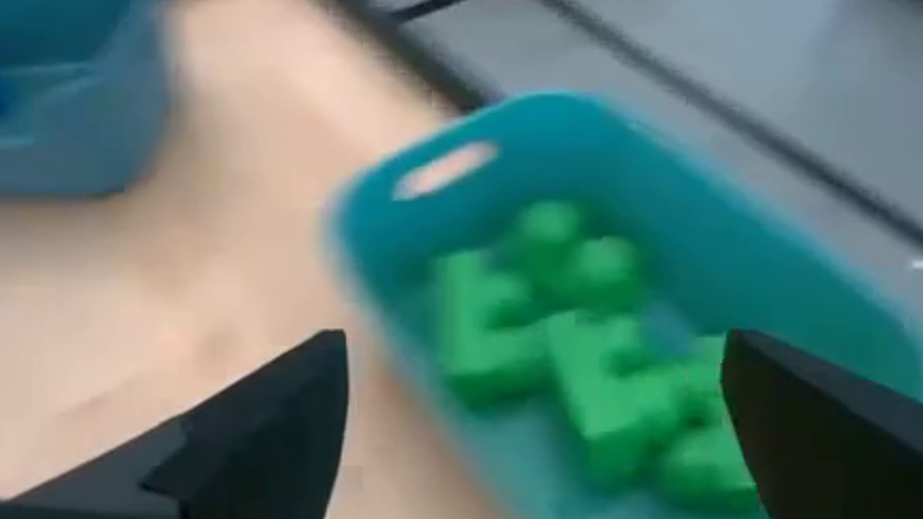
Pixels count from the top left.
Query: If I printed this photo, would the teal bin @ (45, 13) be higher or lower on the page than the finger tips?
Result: Higher.
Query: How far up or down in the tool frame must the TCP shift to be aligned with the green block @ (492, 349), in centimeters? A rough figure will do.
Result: Down by 8 cm.
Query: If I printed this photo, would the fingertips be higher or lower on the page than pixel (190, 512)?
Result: Higher.
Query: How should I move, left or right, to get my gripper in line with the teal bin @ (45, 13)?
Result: Left.
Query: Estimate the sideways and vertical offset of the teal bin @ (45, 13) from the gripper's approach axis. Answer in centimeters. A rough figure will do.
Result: Left by 27 cm, then up by 4 cm.
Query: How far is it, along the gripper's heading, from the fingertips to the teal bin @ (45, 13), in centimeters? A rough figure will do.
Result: 35 cm.
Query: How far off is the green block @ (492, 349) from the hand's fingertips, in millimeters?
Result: 167 mm.
